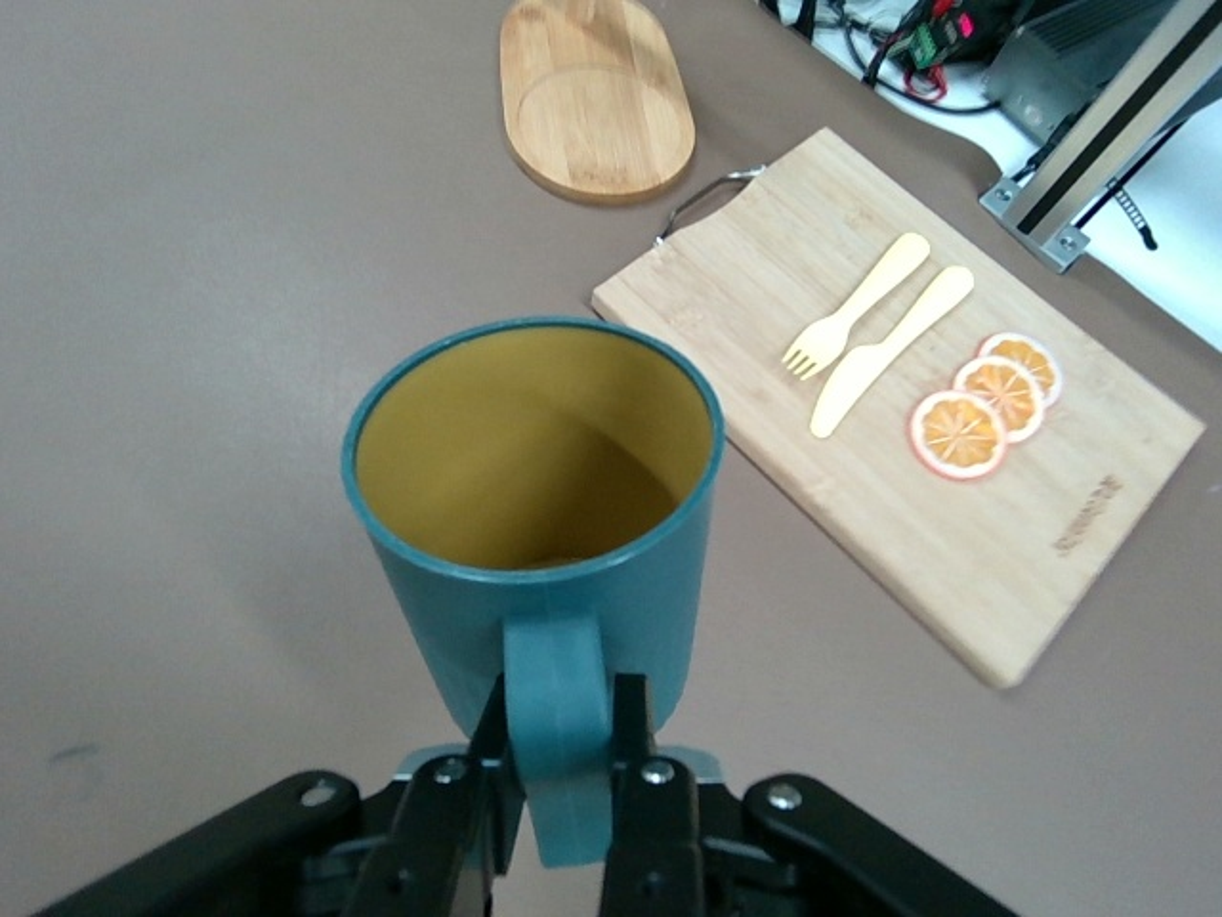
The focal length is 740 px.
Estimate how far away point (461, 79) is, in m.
0.547
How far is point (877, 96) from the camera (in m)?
0.593
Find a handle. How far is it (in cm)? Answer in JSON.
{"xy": [905, 256], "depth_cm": 49.5}
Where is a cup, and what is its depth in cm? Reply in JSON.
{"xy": [531, 459], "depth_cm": 20.4}
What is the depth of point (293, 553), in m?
0.391
